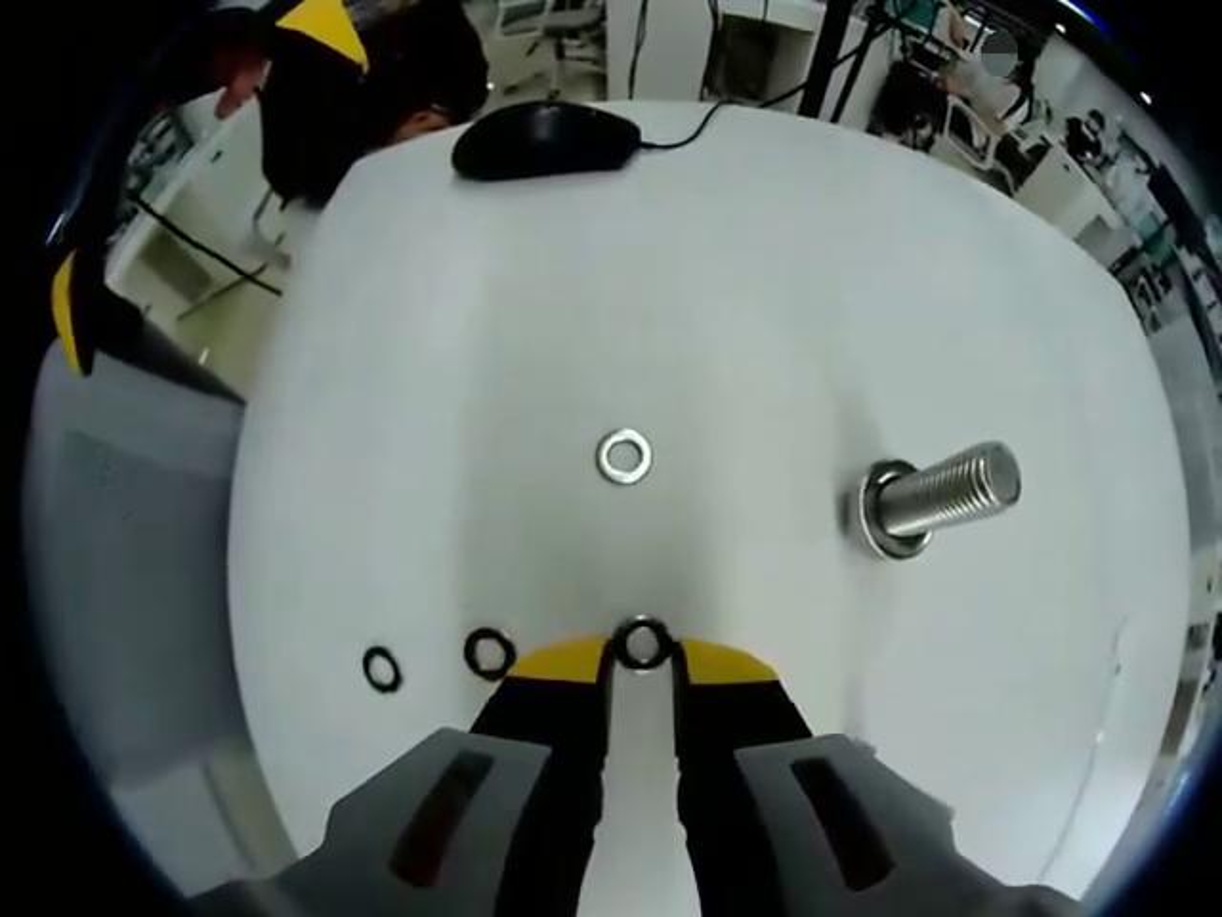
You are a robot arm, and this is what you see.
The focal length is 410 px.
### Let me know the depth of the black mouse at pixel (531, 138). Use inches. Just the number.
6.2

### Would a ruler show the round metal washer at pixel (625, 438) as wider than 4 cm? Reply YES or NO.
NO

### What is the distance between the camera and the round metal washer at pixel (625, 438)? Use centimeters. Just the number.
13.6

